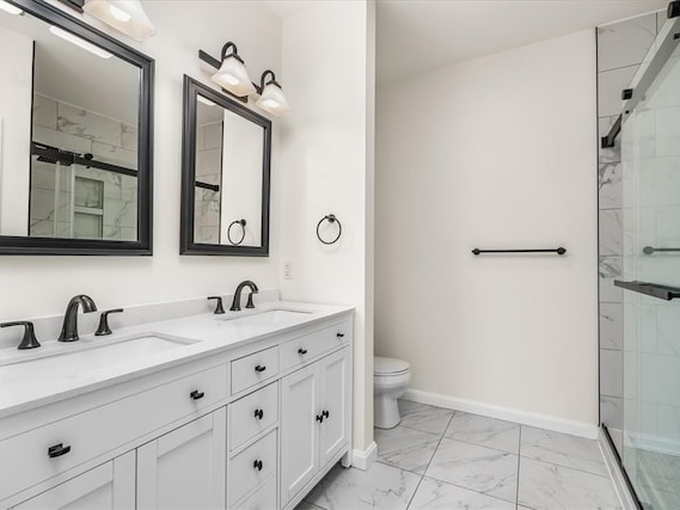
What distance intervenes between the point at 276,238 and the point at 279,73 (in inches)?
39.9

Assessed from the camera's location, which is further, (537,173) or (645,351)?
(537,173)

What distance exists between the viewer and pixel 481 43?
7.75 ft

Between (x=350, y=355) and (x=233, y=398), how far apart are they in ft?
2.67

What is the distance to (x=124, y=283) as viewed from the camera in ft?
4.60

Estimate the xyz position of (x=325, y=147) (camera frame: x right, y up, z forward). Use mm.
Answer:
(-77, 602, 2015)

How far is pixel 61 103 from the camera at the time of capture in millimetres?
1232

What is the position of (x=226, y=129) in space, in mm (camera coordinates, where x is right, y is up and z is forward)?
(-574, 637, 1844)

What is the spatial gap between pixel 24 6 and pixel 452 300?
8.38 feet

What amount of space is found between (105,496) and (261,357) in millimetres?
542

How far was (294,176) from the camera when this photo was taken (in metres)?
2.14

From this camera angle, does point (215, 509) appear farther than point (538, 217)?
No

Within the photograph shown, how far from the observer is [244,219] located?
6.40 ft

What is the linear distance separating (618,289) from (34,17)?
2898mm

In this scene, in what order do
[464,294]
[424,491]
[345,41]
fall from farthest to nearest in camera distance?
[464,294] > [345,41] > [424,491]

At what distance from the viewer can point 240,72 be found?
5.63 feet

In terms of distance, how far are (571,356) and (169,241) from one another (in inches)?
94.2

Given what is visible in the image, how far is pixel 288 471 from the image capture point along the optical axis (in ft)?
4.56

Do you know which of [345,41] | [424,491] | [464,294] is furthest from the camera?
[464,294]

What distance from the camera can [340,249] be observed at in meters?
1.97

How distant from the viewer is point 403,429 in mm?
2277

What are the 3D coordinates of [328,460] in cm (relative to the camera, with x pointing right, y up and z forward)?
(-5, -94, 165)
